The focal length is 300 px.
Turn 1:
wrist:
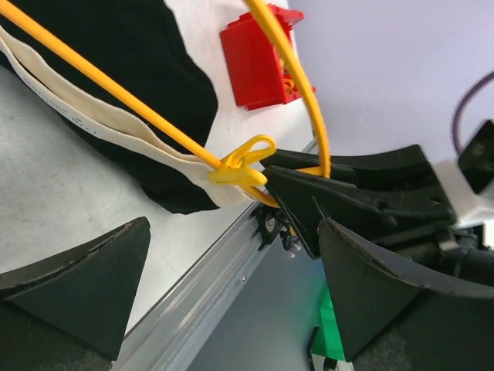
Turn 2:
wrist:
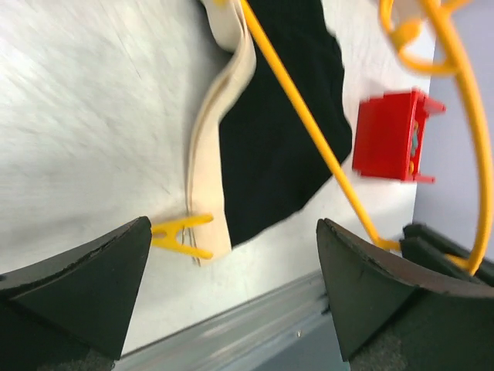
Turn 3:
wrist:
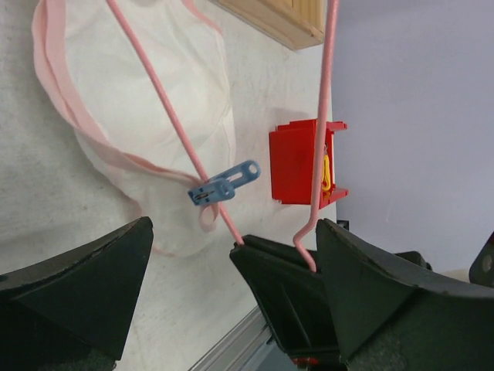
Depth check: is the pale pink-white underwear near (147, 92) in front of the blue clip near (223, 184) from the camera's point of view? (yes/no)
no

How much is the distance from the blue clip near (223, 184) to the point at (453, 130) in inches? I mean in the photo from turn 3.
approximately 25.1 in

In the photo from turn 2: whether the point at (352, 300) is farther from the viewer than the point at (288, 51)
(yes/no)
no

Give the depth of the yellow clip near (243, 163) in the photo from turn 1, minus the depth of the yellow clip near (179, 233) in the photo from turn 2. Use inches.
-2.3 in

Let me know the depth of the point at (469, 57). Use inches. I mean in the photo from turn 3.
approximately 23.0 in

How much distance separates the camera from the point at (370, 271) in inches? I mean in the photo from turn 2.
approximately 3.4 in

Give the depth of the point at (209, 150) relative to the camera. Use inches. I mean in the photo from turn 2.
approximately 10.4 in

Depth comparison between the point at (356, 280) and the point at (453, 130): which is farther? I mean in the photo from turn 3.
the point at (453, 130)

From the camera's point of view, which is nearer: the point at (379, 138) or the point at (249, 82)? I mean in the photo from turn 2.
the point at (249, 82)

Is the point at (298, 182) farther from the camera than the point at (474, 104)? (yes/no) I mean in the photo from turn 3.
no

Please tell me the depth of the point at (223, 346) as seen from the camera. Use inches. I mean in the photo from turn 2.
approximately 12.4 in

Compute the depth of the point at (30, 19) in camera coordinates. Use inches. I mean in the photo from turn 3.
approximately 7.5 in

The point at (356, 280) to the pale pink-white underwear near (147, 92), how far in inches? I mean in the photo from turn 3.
approximately 9.3 in

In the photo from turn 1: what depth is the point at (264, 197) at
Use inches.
approximately 8.7 in

